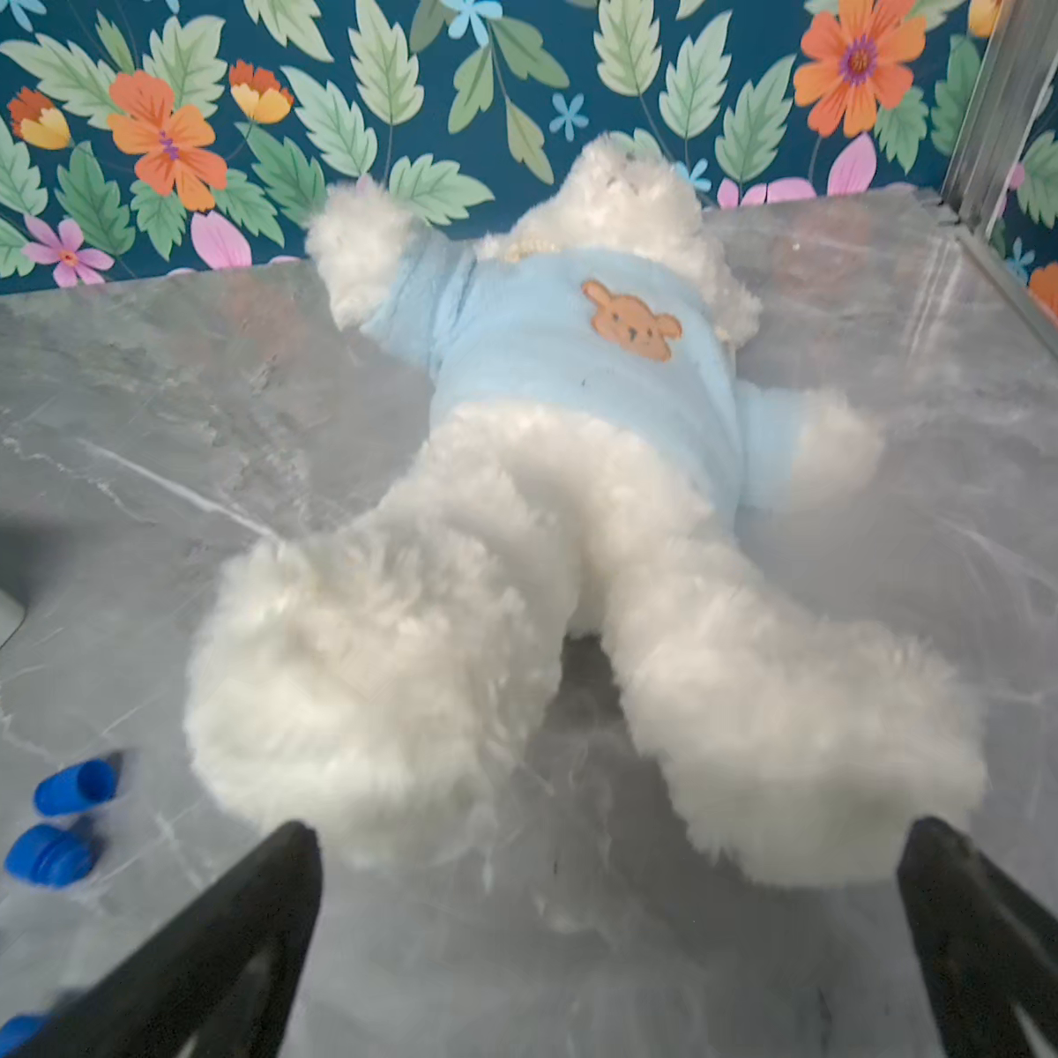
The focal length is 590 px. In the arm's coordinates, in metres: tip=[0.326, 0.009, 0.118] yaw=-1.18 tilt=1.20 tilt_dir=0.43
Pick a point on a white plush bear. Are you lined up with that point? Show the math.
White plush bear: pixel (571, 513)
Where the gripper would land if it went straight down: (634, 963)
Error right in the picture ≈ -0.009 m
Error up in the picture ≈ 0.089 m
Picture right, in the arm's axes = (cos(yaw), sin(yaw)) = (cos(-1.18), sin(-1.18)) = (0.381, -0.925)
Picture up, in the arm's axes = (-sin(yaw), cos(yaw)) = (0.925, 0.381)
Move = error right · picture right + error up · picture up = -0.009 · (0.381, -0.925) + 0.089 · (0.925, 0.381) = (0.079, 0.042) m
Goal = tip + move = (0.326, 0.009) + (0.079, 0.042) = (0.405, 0.051) m
Length of the move = √(0.079² + 0.042²) = 0.089 m
Lined up (within 0.02 m)? 0.089 ≥ 0.02, so no
